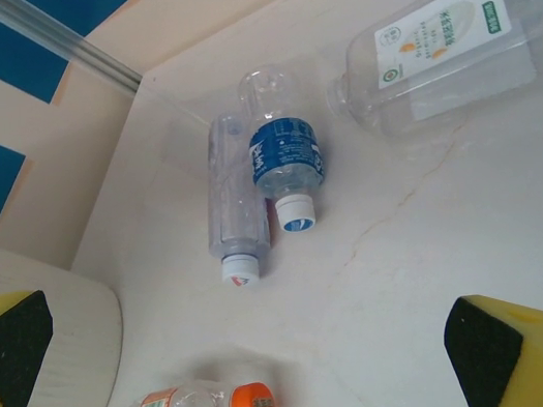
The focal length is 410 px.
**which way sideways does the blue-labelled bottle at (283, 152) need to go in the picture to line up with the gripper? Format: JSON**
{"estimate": "left"}

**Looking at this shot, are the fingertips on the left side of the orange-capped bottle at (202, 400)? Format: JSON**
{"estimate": false}

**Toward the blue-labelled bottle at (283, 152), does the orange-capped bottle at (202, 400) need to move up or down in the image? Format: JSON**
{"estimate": "up"}

